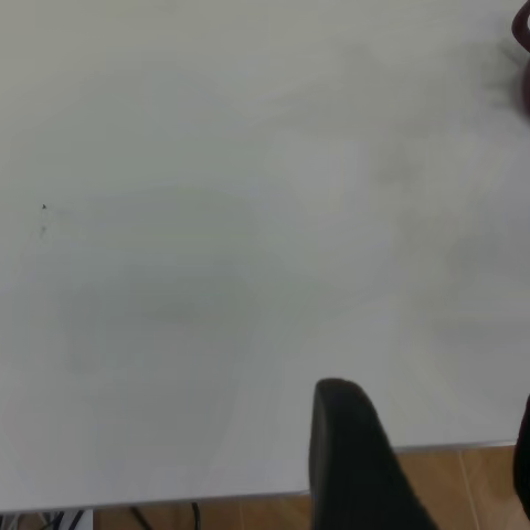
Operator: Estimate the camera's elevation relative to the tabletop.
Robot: about 18.5 inches
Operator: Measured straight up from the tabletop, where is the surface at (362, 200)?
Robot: about 0.0 inches
